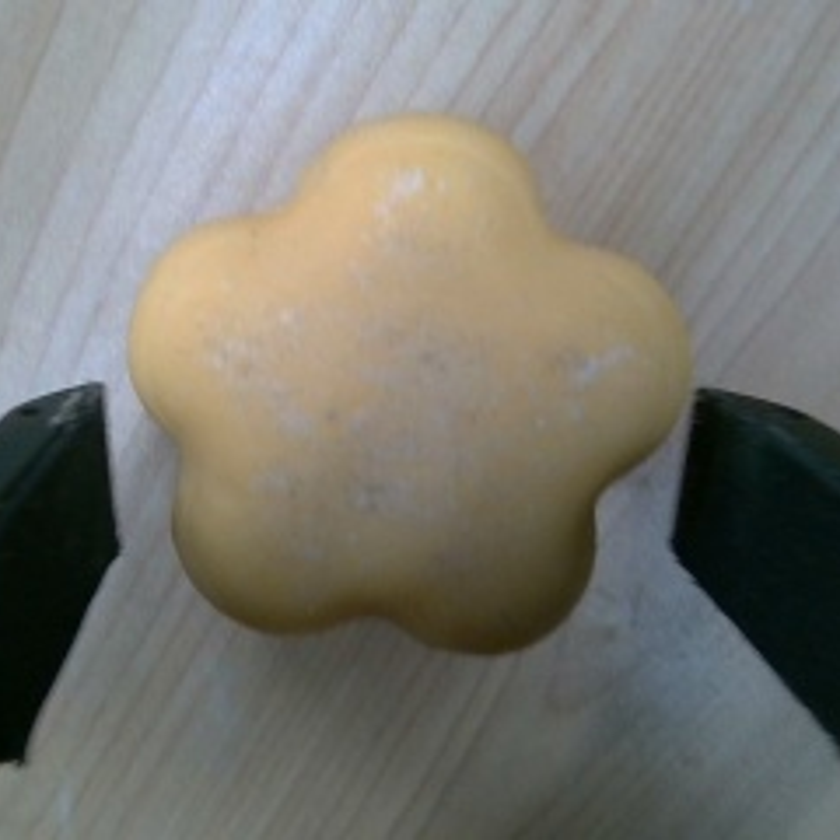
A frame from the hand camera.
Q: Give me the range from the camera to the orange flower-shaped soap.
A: I'd say 8cm.
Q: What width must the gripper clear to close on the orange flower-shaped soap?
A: Maybe 6cm.
